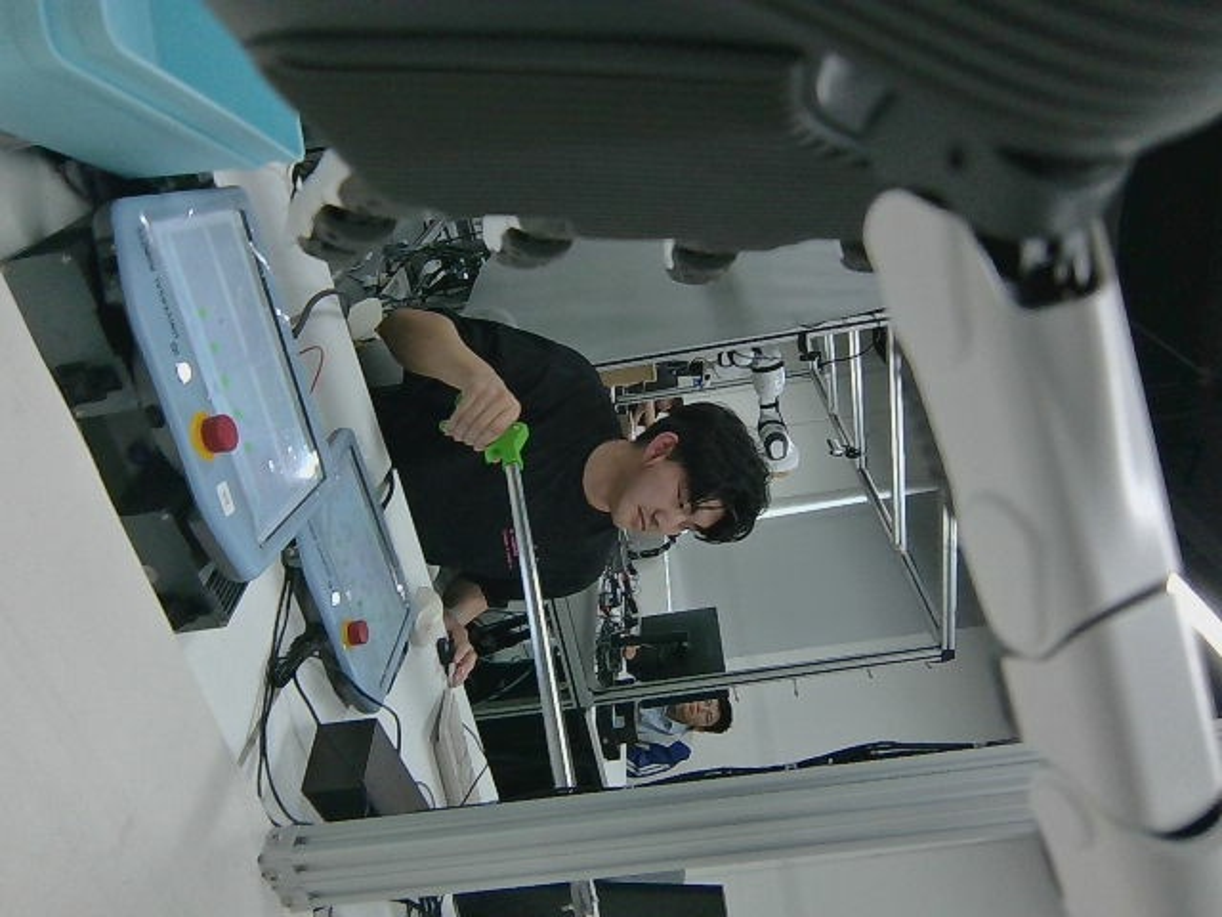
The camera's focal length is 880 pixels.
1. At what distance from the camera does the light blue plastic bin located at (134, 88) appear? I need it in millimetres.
495 millimeters
